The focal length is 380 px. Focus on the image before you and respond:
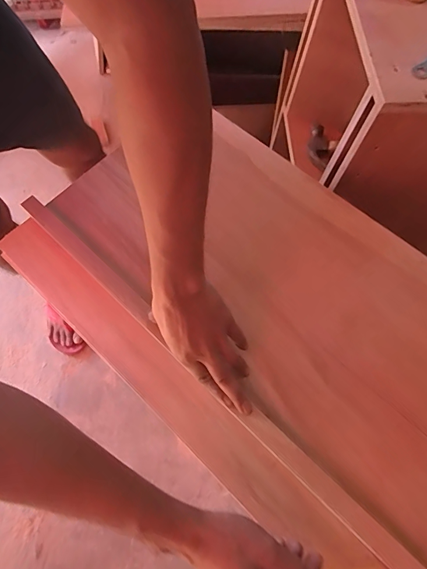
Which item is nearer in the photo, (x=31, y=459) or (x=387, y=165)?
(x=31, y=459)

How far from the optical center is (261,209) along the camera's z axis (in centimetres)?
60.1

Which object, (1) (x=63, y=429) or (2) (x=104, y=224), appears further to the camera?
(2) (x=104, y=224)

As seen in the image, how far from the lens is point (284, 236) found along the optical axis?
1.925ft

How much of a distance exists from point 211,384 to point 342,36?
72.7 centimetres

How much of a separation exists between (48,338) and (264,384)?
79.9 cm

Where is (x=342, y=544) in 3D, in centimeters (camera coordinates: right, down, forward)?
(14.2, 29.2, 46.0)

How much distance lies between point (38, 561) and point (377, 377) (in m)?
0.901

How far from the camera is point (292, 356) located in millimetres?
534

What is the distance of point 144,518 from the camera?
32.5 centimetres

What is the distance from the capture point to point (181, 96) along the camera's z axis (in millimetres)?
263

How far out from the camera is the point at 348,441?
0.496 m

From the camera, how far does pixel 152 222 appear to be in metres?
0.344

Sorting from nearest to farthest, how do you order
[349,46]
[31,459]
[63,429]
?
[31,459] → [63,429] → [349,46]

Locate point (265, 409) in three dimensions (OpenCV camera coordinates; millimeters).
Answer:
(63, 157, 501)

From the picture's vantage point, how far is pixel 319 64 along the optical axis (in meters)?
0.845

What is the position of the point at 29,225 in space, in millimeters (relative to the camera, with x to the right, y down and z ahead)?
(-288, -91, 572)

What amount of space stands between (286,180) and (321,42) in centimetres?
39.8

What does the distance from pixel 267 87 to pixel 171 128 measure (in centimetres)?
112.3

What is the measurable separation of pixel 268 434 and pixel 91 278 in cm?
31.6

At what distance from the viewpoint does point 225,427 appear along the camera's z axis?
1.621 ft

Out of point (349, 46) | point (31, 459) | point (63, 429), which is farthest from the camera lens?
point (349, 46)

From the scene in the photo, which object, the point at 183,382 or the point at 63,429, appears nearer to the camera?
the point at 63,429
